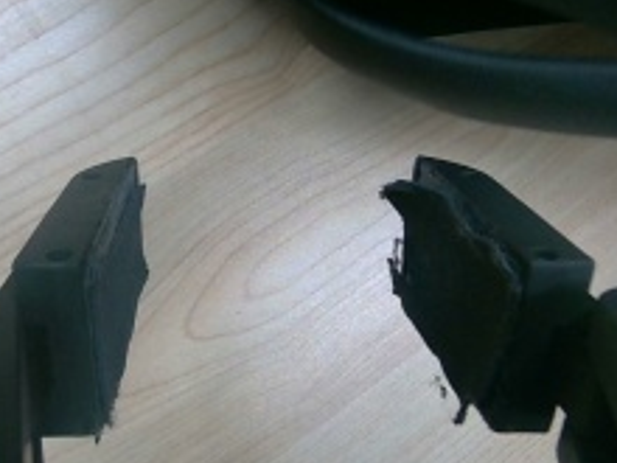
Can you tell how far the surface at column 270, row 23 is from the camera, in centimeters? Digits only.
19.3
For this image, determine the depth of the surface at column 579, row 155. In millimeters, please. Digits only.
219
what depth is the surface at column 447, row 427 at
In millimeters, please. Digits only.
202
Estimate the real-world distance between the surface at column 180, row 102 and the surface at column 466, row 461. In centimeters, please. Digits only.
14.6
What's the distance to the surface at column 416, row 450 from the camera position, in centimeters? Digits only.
19.9
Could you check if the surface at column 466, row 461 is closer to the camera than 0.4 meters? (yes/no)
Yes
